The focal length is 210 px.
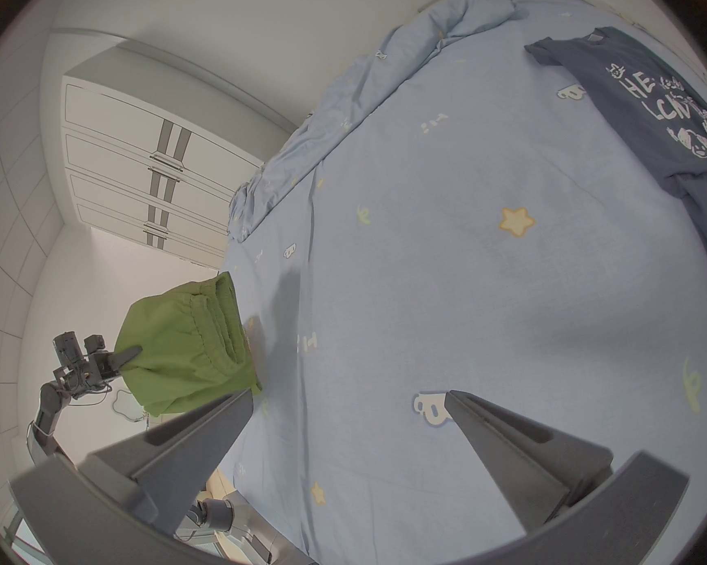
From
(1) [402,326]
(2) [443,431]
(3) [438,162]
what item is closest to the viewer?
(2) [443,431]

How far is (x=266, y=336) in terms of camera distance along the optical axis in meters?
0.452

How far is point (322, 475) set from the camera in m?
0.230

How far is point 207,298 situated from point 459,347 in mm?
384

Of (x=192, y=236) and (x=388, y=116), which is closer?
(x=388, y=116)

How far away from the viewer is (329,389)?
0.908ft

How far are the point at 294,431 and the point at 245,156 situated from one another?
133.6 centimetres

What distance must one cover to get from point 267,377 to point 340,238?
318 mm

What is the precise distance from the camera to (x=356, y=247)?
330 mm

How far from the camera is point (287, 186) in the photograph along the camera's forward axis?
65.8 centimetres

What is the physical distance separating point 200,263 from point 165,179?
3.749 ft

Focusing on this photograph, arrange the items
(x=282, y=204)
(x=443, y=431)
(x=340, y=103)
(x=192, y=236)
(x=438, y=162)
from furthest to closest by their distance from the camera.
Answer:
(x=192, y=236) → (x=282, y=204) → (x=340, y=103) → (x=438, y=162) → (x=443, y=431)

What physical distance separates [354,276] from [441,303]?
0.140m

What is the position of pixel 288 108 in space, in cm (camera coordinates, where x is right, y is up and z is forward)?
(-44.3, 122.8, 120.7)

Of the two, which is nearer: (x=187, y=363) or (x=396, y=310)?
(x=396, y=310)

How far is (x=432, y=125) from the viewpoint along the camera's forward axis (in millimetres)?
298

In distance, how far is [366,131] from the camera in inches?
17.29

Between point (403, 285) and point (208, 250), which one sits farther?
point (208, 250)

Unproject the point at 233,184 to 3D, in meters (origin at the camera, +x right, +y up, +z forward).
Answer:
(-0.783, 0.652, 1.204)

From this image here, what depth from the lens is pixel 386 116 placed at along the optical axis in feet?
1.321

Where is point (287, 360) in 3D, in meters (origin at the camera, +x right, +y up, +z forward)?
(-0.122, -0.144, 0.365)

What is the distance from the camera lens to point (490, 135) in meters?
0.219

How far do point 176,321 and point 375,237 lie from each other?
357mm
